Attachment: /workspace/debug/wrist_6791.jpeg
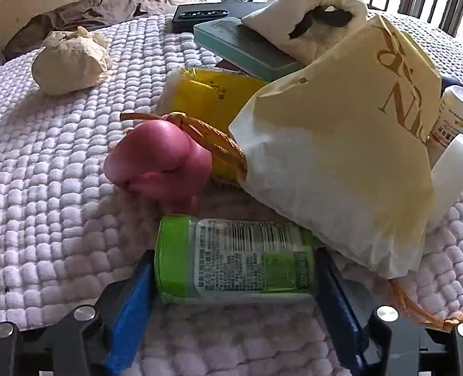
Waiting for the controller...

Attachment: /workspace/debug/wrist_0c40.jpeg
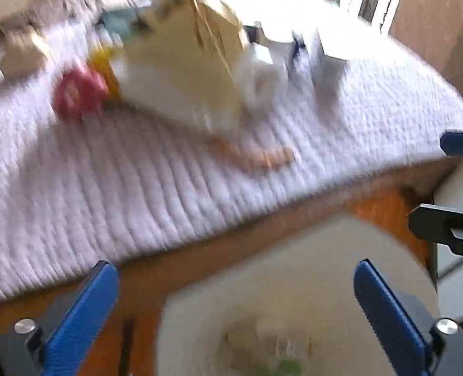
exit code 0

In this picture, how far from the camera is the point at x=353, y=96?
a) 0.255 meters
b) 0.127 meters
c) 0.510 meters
a) 0.255 meters
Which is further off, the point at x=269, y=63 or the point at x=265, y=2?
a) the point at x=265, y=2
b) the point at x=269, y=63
a) the point at x=265, y=2
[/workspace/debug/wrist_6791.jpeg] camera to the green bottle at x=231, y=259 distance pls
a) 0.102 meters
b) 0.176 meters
a) 0.102 meters
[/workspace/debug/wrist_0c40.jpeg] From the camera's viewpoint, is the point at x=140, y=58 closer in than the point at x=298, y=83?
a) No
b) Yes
b) Yes
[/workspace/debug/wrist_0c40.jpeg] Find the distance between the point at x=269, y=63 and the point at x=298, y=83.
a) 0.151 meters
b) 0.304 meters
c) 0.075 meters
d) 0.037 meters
c) 0.075 meters
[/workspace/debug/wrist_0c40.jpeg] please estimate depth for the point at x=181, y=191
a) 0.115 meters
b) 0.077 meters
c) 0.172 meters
c) 0.172 meters
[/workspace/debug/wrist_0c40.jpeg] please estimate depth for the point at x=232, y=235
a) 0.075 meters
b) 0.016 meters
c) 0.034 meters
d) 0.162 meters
d) 0.162 meters
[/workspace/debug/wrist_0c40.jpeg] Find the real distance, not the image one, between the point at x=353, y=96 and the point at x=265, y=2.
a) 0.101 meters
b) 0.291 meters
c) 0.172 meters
b) 0.291 meters
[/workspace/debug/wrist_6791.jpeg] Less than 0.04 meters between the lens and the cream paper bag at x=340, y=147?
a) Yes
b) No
b) No
